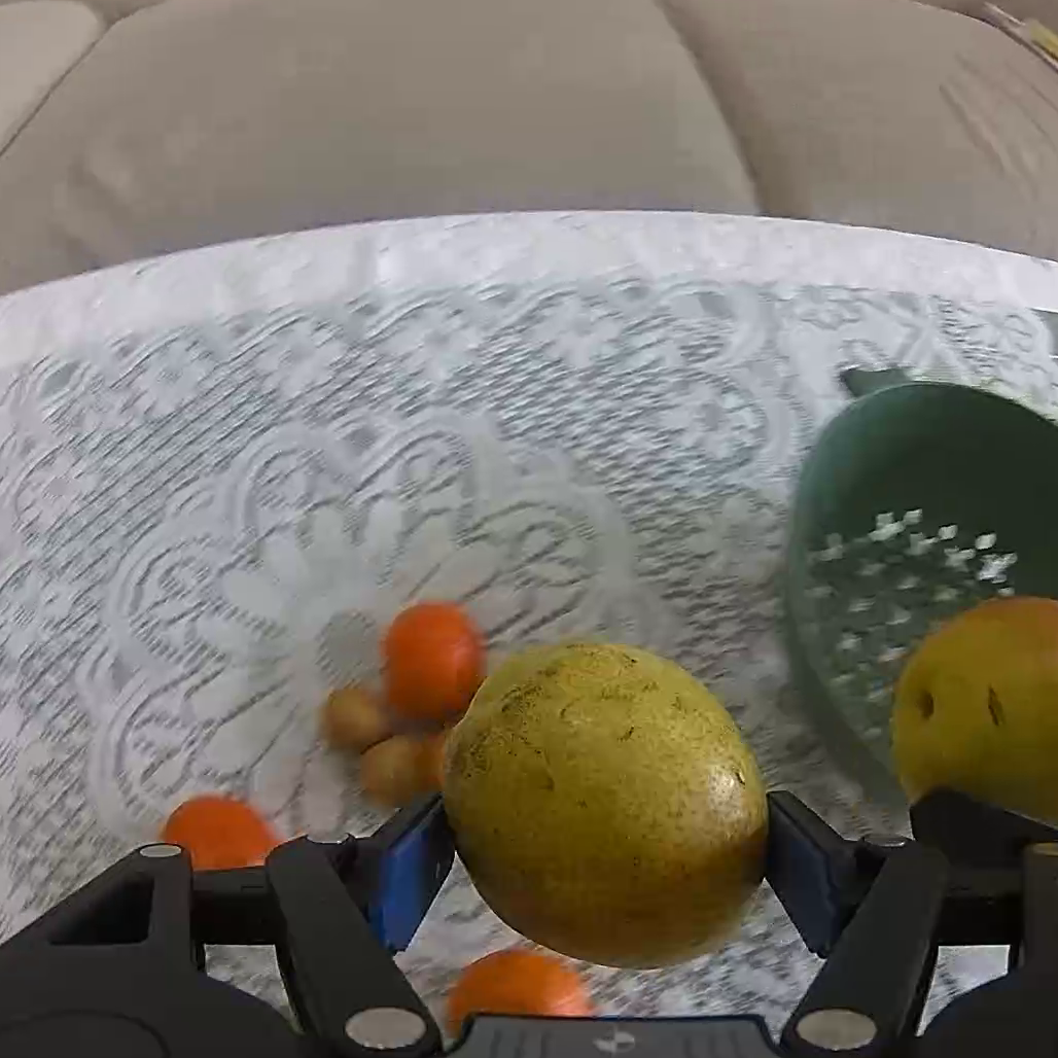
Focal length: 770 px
Query: What gripper opening do I need for the yellow-green pear near x=605, y=801?
1: 19cm
2: 5cm
3: 36cm
4: 10cm
Result: 2
Query: What's the spatial distance between the blushed pear near x=1022, y=713 and the colander near x=981, y=554?
1: 24cm
2: 6cm
3: 12cm
4: 47cm
Result: 1
Query: The yellow-green pear near x=605, y=801 vs the blushed pear near x=1022, y=713, which is nearer the lens?
1: the blushed pear
2: the yellow-green pear
Result: 2
Query: What's the distance to the colander from the camera position?
1: 78cm
2: 16cm
3: 35cm
Result: 3
